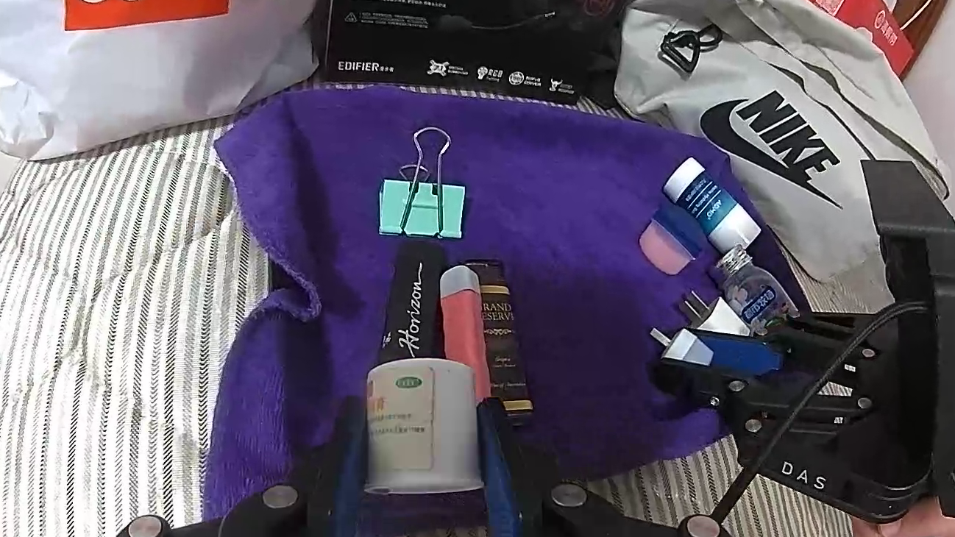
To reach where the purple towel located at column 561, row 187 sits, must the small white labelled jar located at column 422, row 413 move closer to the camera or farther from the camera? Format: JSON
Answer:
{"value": "farther"}
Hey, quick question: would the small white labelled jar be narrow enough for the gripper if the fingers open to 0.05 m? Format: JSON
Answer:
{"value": true}
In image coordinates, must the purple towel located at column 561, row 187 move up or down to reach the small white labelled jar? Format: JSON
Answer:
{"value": "down"}
